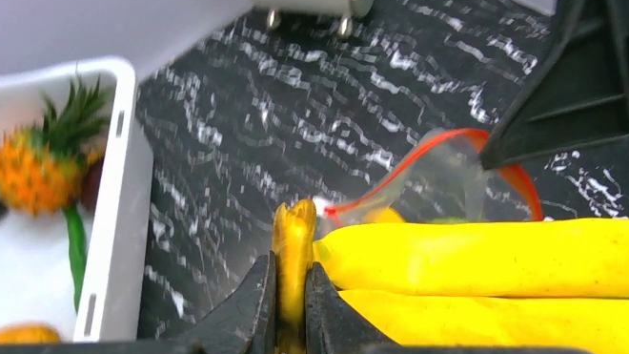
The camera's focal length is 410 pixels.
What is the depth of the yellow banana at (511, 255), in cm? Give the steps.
Actual span ≈ 3.0 cm
Endpoints: (511, 222), (511, 296)
Span in pixels = 296 − 222 = 74 px
Distance = focal length × actual span ÷ span in pixels = 410 × 3.0 ÷ 74 = 16.6 cm
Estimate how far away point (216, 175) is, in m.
0.574
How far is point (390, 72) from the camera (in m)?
0.632
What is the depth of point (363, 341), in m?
0.079
